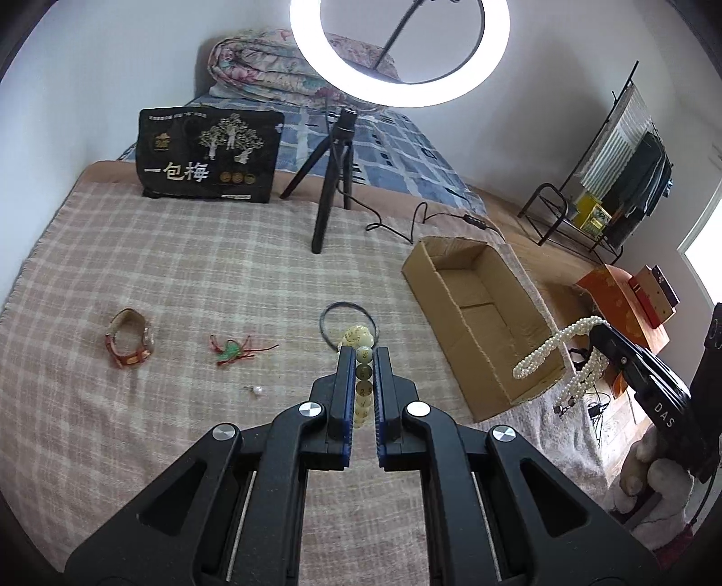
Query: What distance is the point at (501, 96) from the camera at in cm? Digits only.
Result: 129.2
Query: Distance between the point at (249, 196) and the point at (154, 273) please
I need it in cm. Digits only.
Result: 19.3
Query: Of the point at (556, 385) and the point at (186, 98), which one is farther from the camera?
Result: point at (186, 98)
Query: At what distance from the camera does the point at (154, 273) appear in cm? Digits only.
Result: 26.6
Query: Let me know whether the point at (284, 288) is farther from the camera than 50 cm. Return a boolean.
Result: False
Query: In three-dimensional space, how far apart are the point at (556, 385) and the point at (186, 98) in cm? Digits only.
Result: 131.0
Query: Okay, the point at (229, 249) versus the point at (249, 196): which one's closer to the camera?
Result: point at (229, 249)
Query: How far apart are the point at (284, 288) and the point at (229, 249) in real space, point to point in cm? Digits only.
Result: 9.4
